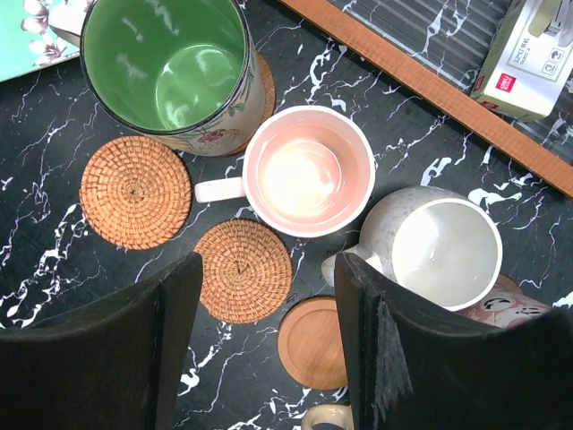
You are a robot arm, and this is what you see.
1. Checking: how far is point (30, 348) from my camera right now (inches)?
Looking through the camera, point (30, 348) is about 1.8 inches away.
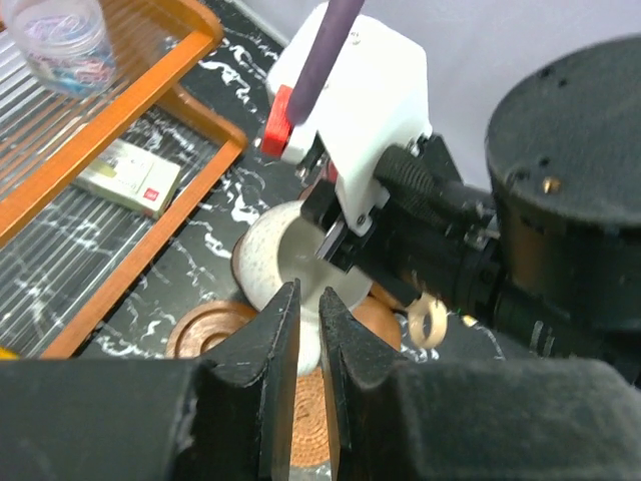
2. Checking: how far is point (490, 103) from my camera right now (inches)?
Looking through the camera, point (490, 103) is about 19.7 inches away.
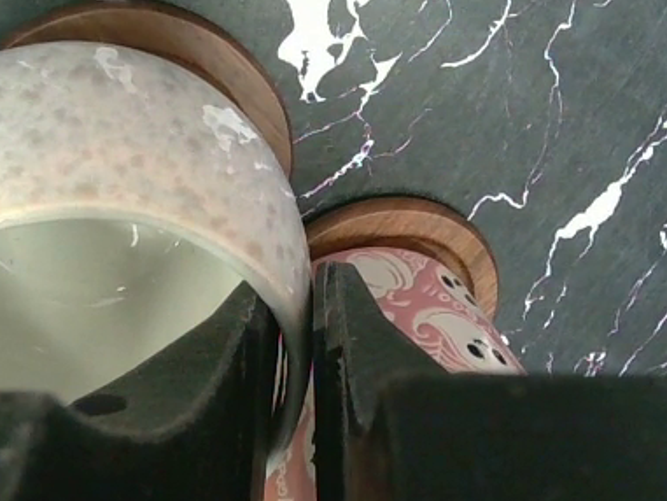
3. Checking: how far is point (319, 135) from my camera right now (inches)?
Looking through the camera, point (319, 135) is about 8.0 inches away.
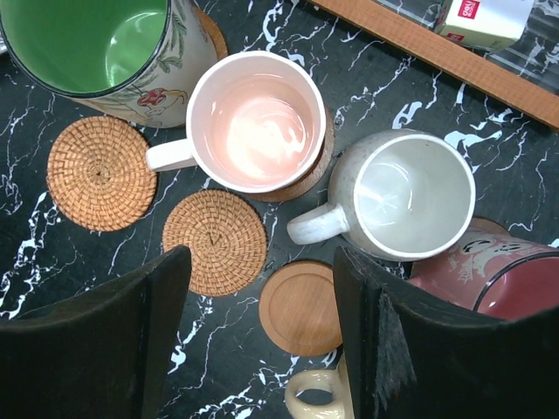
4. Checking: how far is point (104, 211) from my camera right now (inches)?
Looking through the camera, point (104, 211) is about 12.6 inches away.
